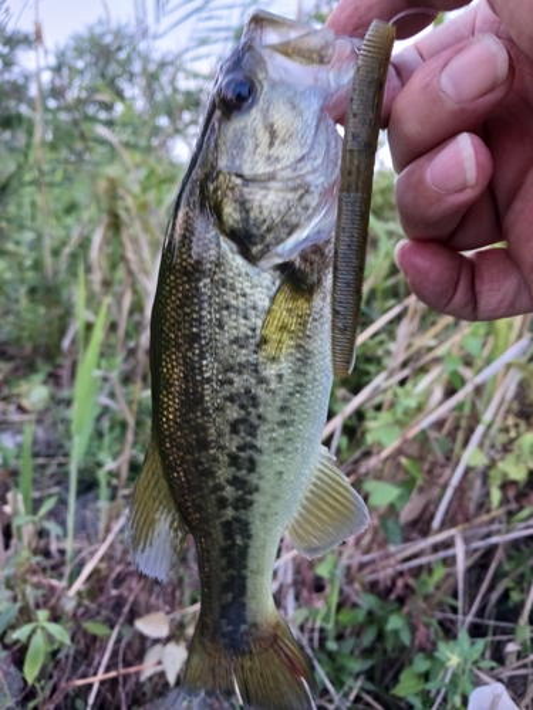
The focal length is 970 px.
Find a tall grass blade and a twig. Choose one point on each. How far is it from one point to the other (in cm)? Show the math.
Tall grass blade: at (84, 415), depth ≈ 73.8 cm
Twig: at (474, 445), depth ≈ 75.0 cm
Difference across the image ≈ 29.8 cm
Depth difference = 75.0 − 73.8 = 1.2 cm
Straight-line distance = √(difference across the image² + depth difference²) = √(29.8² + 1.2²) = 29.8 cm
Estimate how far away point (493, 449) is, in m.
0.77
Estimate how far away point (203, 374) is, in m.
0.51
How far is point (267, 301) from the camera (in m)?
0.50
